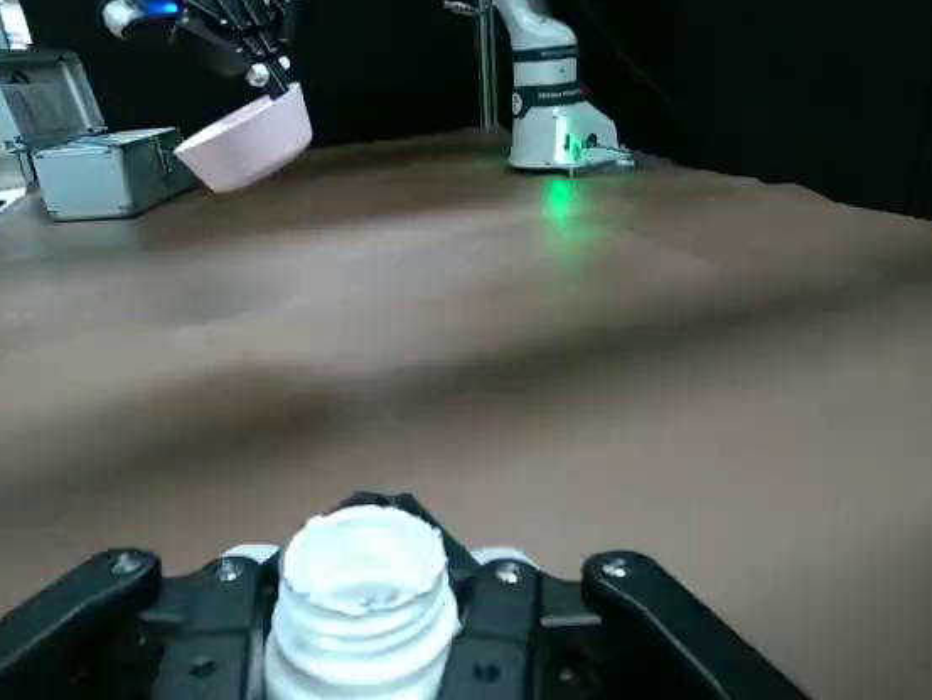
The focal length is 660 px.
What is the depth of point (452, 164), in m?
1.300
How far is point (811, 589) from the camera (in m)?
0.278
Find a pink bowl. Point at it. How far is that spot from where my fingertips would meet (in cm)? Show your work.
Where the fingertips would meet: pixel (386, 516), depth ≈ 15.6 cm
Pink bowl: pixel (262, 135), depth ≈ 48.0 cm
Ahead = object depth - fingertip depth = 48.0 - 15.6 = 32.4 cm
Right of the fingertips ≈ -10.8 cm
Down from the fingertips ≈ -17.5 cm
Straight-line distance = sqrt(ahead^2 + right^2 + down^2) = sqrt(32.4^2 + (-10.8)^2 + (-17.5)^2) = 38.4 cm
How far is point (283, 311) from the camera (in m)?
0.635
